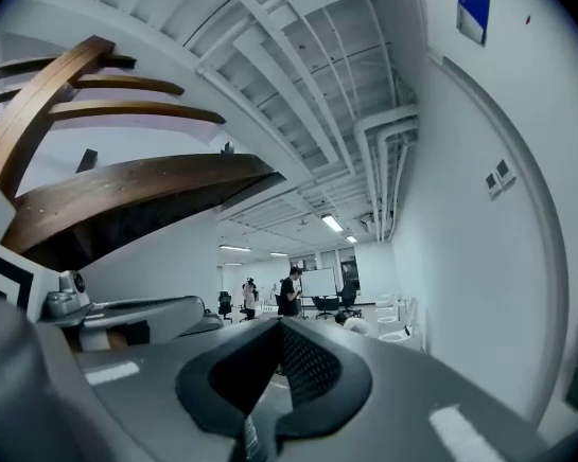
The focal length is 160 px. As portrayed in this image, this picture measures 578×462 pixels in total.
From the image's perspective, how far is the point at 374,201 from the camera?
2160 mm

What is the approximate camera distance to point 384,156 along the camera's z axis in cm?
127.8

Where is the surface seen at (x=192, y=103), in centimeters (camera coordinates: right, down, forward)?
(-58.6, -81.3, 75.5)

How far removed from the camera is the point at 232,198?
2220 mm

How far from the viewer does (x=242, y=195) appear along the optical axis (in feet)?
6.951

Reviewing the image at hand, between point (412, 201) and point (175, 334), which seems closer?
point (175, 334)

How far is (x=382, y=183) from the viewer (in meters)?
1.734

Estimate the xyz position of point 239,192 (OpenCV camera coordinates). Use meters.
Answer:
(-0.694, -0.551, 2.151)

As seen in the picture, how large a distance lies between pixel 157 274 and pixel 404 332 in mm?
3348

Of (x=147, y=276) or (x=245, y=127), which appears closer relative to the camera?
(x=245, y=127)

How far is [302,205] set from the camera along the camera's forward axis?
2.599 metres

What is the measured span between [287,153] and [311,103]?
46.2 cm

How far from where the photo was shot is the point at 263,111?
45.07 inches

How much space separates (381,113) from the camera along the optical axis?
883 mm

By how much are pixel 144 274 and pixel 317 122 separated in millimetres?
2134

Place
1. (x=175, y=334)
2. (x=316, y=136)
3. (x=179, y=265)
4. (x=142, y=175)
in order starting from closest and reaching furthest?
(x=175, y=334) → (x=142, y=175) → (x=316, y=136) → (x=179, y=265)

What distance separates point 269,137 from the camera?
1.163 metres

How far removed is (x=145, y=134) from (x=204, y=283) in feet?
7.500

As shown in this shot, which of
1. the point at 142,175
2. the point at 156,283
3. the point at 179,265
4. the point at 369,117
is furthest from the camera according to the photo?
the point at 179,265

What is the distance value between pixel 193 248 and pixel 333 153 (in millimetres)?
1975

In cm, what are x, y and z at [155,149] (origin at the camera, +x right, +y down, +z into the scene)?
(-181.0, -115.5, 166.7)
